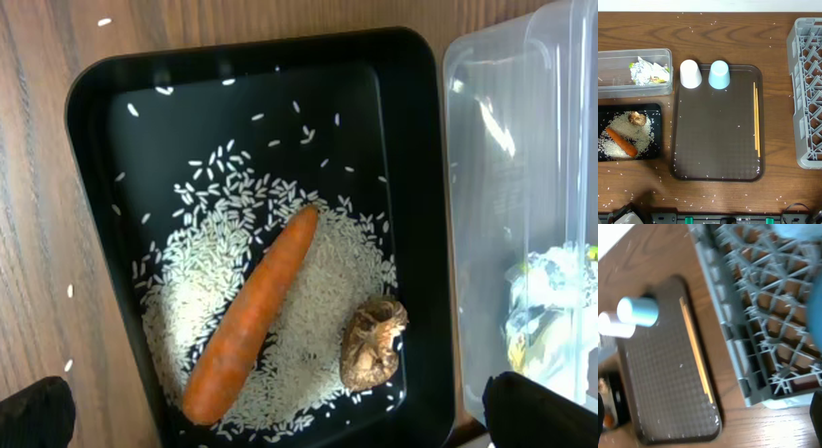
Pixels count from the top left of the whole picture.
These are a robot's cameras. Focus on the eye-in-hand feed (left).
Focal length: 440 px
What horizontal-and-vertical displacement aligns the gripper with the black tray at pixel (250, 47), in inches? Count left and down as positive.

[0.5, -2.6]

How much more forward travel do the fingers need to be level with the black tray at pixel (250, 47), in inches?

5.7

Project the fingertip-to-carrot at pixel (250, 313) vector onto the approach axis: how long is it, in inches?

5.0

Operator check: the carrot at pixel (250, 313) left or right of TCP?

left

